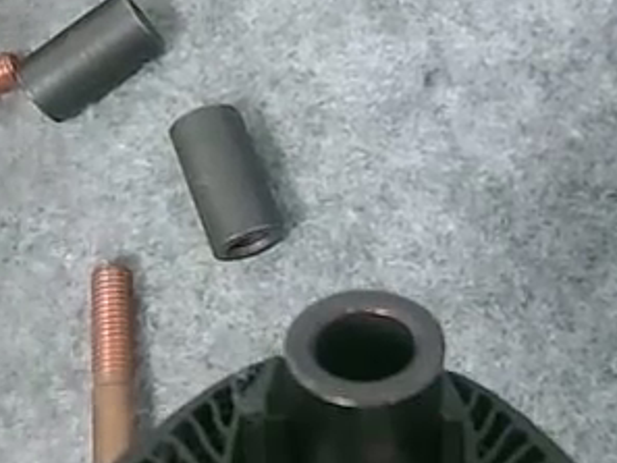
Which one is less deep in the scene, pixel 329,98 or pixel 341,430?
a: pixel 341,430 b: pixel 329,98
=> a
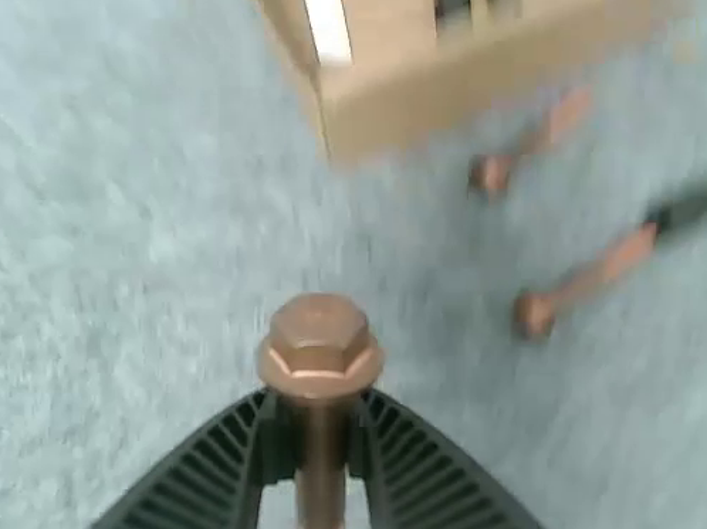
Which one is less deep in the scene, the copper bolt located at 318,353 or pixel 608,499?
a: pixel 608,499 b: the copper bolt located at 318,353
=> b
